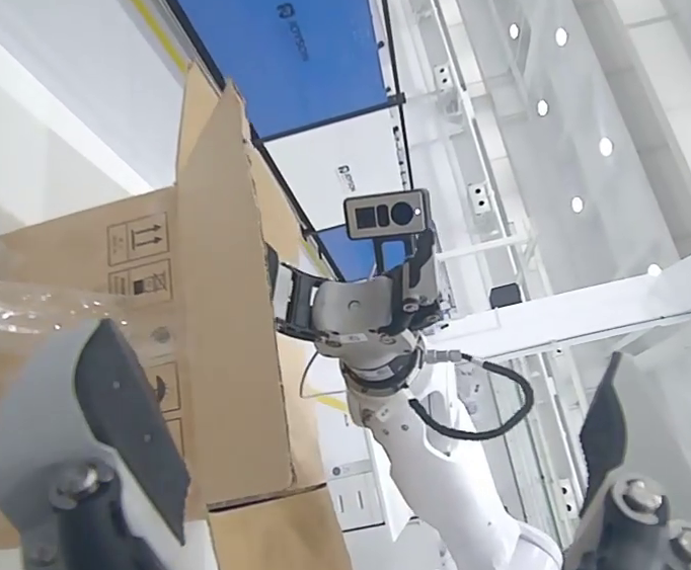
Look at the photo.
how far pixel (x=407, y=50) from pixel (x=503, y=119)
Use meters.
Straight line: 1.64 m.
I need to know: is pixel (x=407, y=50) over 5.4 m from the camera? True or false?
True
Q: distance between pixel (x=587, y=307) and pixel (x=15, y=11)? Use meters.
Close to 5.35 m.
